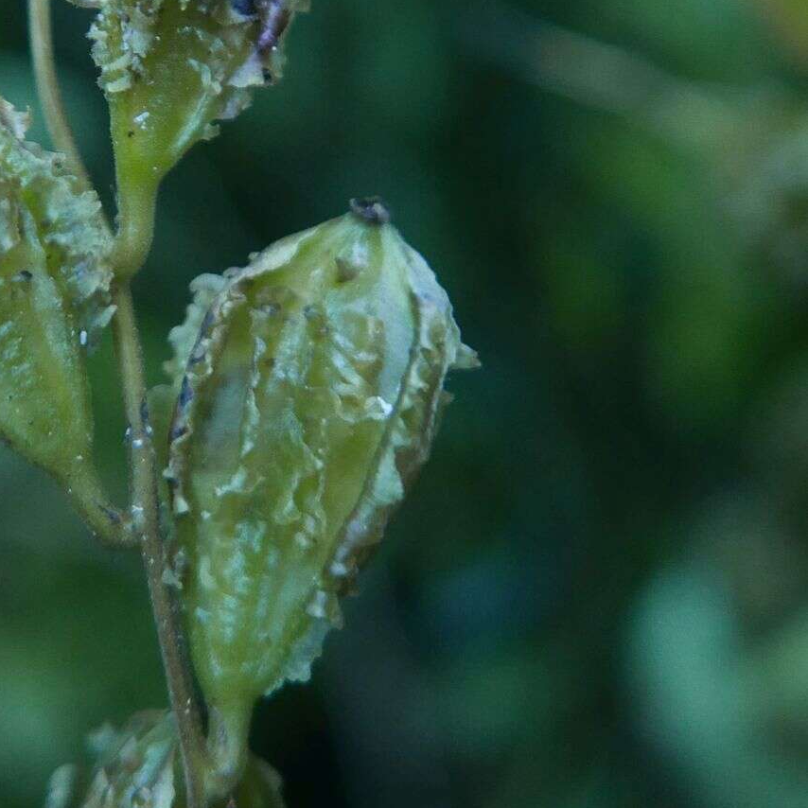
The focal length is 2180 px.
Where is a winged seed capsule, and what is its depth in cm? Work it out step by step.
Location: (299, 442)
Endpoints: (225, 725), (369, 202)
Size in pixels = sqrt((369 - 225)^2 + (725 - 202)^2) = 542 px
Physical size: about 3.4 cm
Depth = focal length * physical size / size in pixels = 2180 * 3.4 / 542 = 13.7 cm
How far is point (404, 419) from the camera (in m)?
0.135
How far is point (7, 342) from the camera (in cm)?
13.6
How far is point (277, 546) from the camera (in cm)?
13.7
